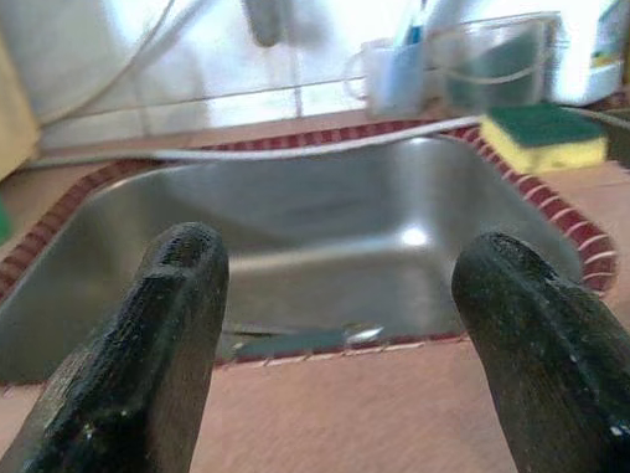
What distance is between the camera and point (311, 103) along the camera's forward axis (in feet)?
1.950

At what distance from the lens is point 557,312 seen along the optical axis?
0.073 m

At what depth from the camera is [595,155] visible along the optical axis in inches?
15.56

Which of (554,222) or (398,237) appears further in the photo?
(398,237)

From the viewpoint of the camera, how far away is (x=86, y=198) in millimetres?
483

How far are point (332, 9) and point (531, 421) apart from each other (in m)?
0.544

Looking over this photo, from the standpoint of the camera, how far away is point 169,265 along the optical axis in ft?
0.273

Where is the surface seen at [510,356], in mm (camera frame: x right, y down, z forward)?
(32, 20, 83)

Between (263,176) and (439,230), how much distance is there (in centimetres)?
19.9

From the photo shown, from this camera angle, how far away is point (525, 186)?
1.286 feet

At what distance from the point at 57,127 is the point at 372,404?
0.531 meters

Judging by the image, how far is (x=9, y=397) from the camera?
0.819ft

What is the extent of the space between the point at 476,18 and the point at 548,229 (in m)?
0.315

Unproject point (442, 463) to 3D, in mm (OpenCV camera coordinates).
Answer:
(48, 86, 193)

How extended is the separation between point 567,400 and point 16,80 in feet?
1.991

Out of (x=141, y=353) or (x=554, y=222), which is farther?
(x=554, y=222)

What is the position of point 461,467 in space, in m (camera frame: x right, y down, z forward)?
(0.055, 0.086, 0.191)

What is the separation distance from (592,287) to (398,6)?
39.4cm

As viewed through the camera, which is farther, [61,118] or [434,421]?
[61,118]

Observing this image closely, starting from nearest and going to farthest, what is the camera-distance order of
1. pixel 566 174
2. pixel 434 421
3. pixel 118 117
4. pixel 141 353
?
pixel 141 353 < pixel 434 421 < pixel 566 174 < pixel 118 117

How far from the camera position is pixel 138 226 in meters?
0.532

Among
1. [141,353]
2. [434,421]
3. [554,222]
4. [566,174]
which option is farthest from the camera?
[566,174]

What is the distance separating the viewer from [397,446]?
0.662ft
